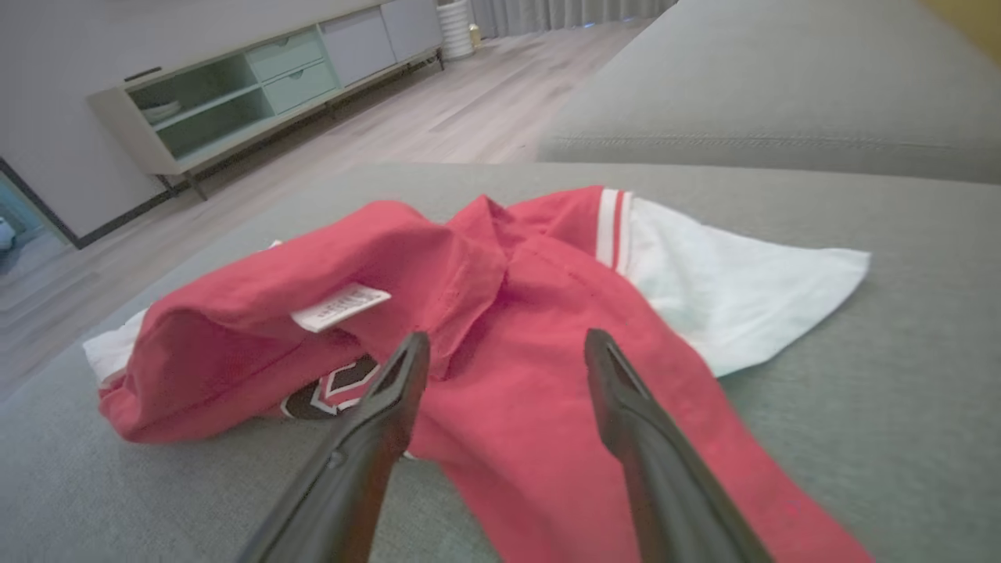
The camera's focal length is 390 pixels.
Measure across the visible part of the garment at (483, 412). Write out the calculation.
True size ≈ 13.2 cm
Edges: (483, 198), (483, 528)
Size in the image = 528 − 198 = 330 px
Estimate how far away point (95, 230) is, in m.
1.639
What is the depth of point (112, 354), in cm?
18.9
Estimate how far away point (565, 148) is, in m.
0.511
